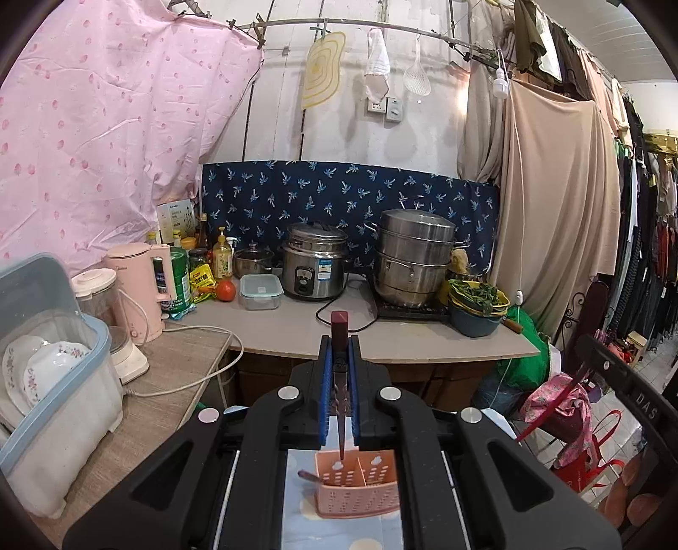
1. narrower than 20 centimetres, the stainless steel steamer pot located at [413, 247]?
No.
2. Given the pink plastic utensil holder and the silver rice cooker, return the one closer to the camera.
The pink plastic utensil holder is closer.
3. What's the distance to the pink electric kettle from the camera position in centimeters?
The depth is 48.2 centimetres.
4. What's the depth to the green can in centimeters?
Roughly 68.9 centimetres.
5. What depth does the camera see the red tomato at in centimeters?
87.9 centimetres.
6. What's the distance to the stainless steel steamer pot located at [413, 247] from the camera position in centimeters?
Roughly 83.0 centimetres from the viewpoint.
